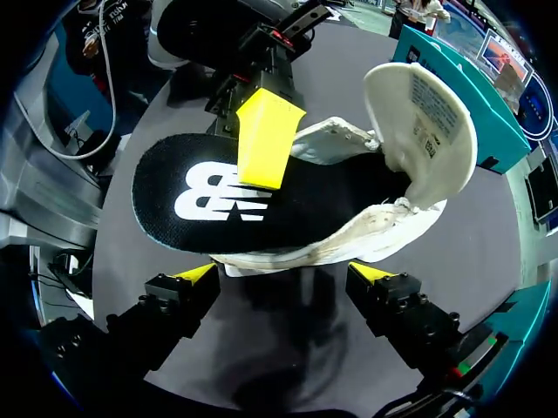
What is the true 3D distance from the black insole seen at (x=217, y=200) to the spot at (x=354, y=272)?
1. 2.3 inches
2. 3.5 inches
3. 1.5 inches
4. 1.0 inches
2
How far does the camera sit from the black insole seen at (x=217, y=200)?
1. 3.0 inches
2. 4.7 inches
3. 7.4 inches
1
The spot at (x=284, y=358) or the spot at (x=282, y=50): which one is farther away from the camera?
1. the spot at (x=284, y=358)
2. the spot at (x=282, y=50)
1
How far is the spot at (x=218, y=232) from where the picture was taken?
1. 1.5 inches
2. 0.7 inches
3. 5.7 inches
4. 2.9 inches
4
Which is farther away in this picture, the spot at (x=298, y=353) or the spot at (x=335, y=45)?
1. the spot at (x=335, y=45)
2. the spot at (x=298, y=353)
1
